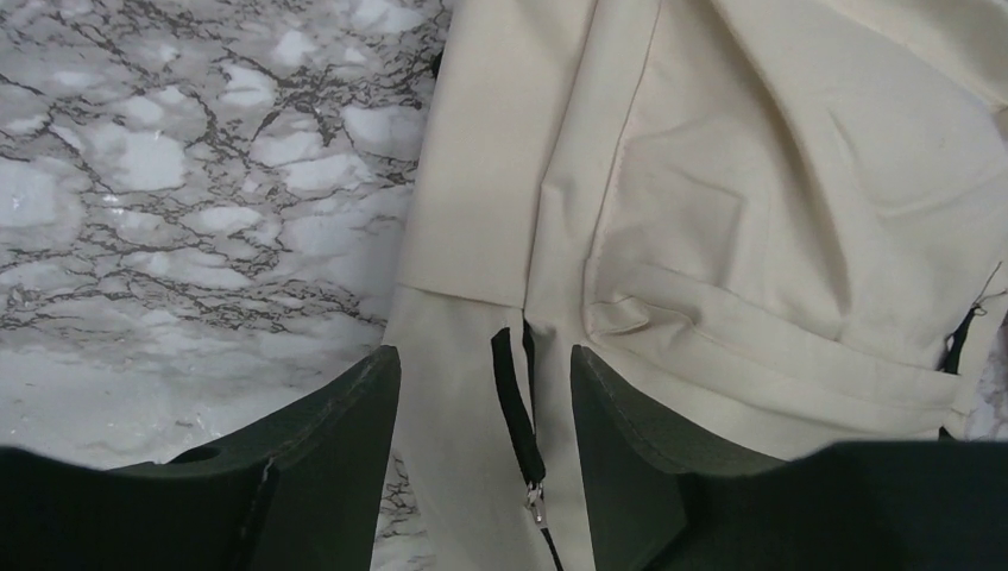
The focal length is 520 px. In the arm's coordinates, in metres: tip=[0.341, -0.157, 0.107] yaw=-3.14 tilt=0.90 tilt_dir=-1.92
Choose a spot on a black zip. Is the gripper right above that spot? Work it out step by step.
Black zip: pixel (514, 406)
Going straight down, the gripper lands at: (431, 334)
Gap right in the picture: about 0.012 m
Gap up in the picture: about -0.018 m
Picture right, in the arm's axes = (cos(yaw), sin(yaw)) = (cos(-3.14), sin(-3.14)) = (-1.000, -0.002)
Picture up, in the arm's axes = (-sin(yaw), cos(yaw)) = (0.002, -1.000)
Move = gap right * picture right + gap up * picture up = 0.012 * (-1.000, -0.002) + (-0.018) * (0.002, -1.000) = (-0.012, 0.018) m
Target = tip + move = (0.341, -0.157) + (-0.012, 0.018) = (0.329, -0.139) m
Length of the move = sqrt((-0.012)^2 + 0.018^2) = 0.022 m
Lined up (within 0.02 m)? 0.022 >= 0.02, so no
